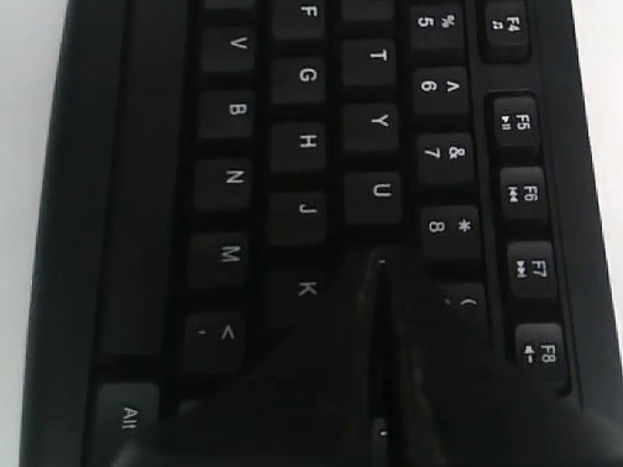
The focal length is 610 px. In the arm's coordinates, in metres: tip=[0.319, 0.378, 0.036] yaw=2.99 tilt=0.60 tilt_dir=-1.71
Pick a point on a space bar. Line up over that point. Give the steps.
Space bar: at (147, 137)
Spot straight below the gripper: (378, 324)
Gap right in the image ≈ -0.061 m
Gap up in the image ≈ 0.046 m
Image right, in the arm's axes = (cos(yaw), sin(yaw)) = (cos(2.99), sin(2.99)) = (-0.989, 0.151)
Image up, in the arm's axes = (-sin(yaw), cos(yaw)) = (-0.151, -0.989)
Move = gap right × image right + gap up × image up = -0.061 × (-0.989, 0.151) + 0.046 × (-0.151, -0.989) = (0.053, -0.055) m
Goal = tip + move = (0.319, 0.378) + (0.053, -0.055) = (0.372, 0.323) m
Distance to move = √(0.053² + (-0.055)²) = 0.076 m
Already lined up (within 0.02 m)? 0.076 ≥ 0.02, so no
